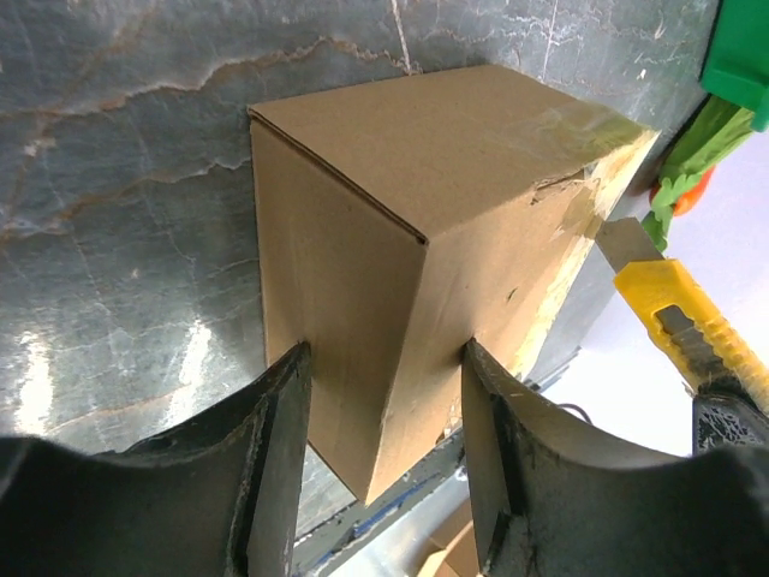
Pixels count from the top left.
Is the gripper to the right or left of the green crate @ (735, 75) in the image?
left
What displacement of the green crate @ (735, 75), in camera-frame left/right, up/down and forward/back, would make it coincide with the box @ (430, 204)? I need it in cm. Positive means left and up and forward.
[24.5, -14.1, -25.3]
